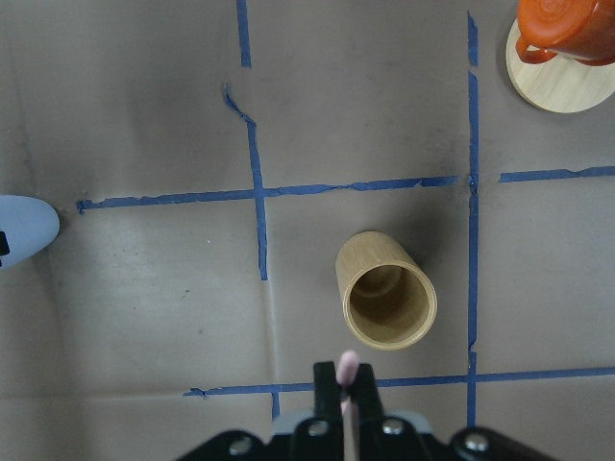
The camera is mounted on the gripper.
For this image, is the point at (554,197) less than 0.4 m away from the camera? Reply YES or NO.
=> NO
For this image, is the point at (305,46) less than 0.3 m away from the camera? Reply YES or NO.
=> NO
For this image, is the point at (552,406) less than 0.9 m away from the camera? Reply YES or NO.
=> YES
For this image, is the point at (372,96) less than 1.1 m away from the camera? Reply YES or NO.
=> YES
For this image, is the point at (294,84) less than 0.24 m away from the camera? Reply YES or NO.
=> NO
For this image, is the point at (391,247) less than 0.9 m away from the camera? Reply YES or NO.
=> YES
